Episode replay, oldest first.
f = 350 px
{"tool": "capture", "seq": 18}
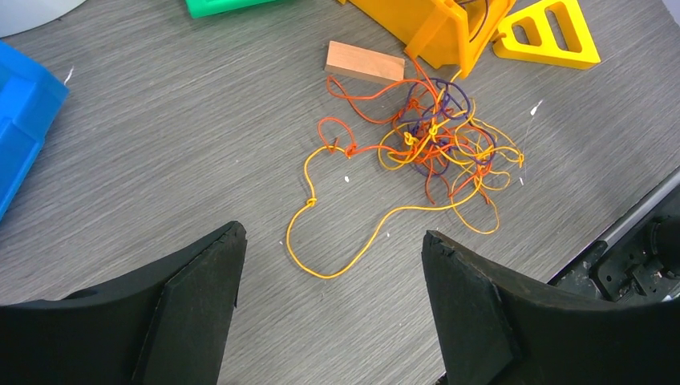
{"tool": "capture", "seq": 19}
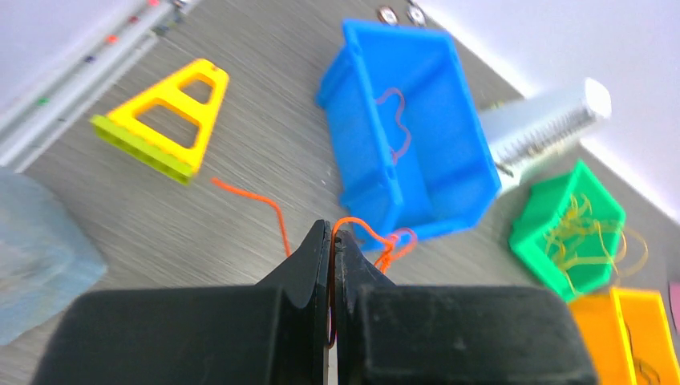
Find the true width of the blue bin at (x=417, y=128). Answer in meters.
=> Looks like 0.173m.
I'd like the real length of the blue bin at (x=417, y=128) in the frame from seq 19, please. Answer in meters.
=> Maybe 0.245m.
